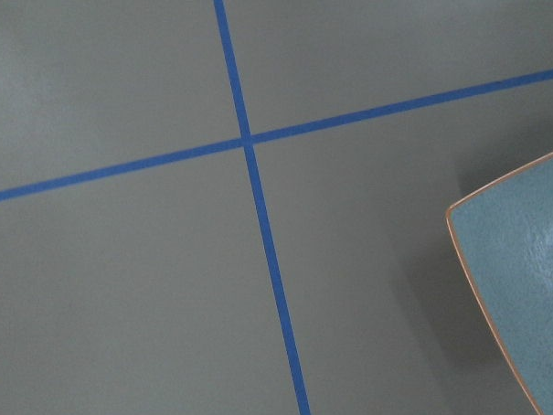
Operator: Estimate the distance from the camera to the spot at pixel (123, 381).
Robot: 0.421 m
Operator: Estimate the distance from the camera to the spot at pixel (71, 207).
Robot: 0.439 m
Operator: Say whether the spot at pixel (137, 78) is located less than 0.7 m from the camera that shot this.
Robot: yep
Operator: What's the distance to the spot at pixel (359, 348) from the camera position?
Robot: 0.418 m
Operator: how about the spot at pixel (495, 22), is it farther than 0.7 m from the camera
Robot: nope
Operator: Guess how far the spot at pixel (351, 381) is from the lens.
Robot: 0.415 m
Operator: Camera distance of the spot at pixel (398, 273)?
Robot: 0.424 m
